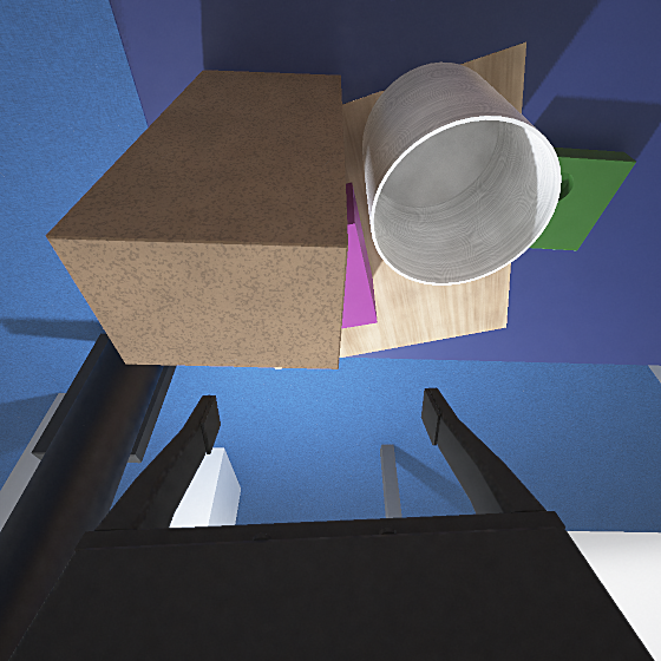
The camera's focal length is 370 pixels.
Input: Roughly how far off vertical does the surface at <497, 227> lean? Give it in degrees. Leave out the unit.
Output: 0
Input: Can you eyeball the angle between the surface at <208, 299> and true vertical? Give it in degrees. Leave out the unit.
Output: 90
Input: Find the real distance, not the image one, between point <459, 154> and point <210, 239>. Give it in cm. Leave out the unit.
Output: 29.3
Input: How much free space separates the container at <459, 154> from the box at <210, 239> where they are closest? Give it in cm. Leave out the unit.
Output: 2.2
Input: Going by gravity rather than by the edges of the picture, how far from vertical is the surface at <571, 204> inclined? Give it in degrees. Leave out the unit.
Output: 90
